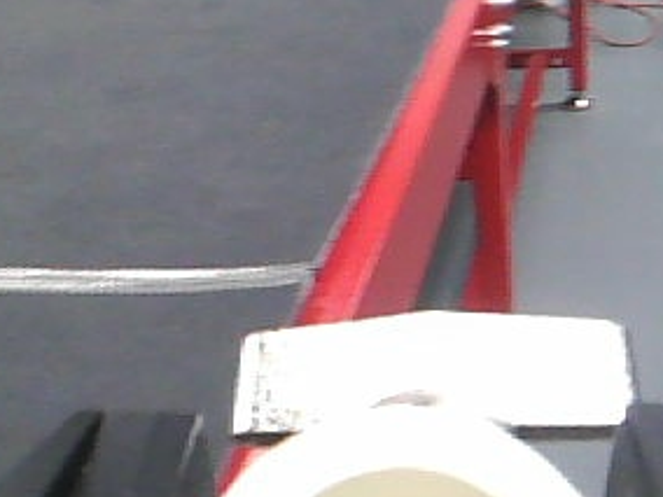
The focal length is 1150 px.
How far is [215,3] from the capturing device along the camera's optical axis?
1.342 m

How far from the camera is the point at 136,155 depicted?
3.266ft

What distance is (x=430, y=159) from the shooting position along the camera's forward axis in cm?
98.8

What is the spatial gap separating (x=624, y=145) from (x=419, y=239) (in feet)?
5.713

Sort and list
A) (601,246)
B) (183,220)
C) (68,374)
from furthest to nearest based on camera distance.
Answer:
(601,246), (183,220), (68,374)

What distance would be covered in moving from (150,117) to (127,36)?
0.822ft

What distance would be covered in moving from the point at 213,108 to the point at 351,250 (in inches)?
11.63

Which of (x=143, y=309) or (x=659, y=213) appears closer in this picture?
(x=143, y=309)

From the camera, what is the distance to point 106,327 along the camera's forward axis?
0.764 m

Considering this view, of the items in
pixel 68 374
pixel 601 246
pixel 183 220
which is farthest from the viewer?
pixel 601 246

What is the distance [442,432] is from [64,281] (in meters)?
0.741

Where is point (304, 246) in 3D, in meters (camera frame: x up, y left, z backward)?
(0.002, 0.019, -0.820)

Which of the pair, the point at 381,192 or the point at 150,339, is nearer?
the point at 150,339

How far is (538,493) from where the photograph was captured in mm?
107

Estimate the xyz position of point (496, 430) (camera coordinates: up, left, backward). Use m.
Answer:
(-0.018, -0.017, -0.116)

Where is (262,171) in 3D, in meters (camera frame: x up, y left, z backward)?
(0.063, 0.056, -0.935)

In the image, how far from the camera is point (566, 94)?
2830 mm

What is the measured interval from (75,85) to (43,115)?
0.070 m

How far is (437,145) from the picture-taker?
1022mm

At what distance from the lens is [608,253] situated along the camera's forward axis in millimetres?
2193

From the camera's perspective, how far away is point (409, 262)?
91.2cm

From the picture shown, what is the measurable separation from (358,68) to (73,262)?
38.1 centimetres
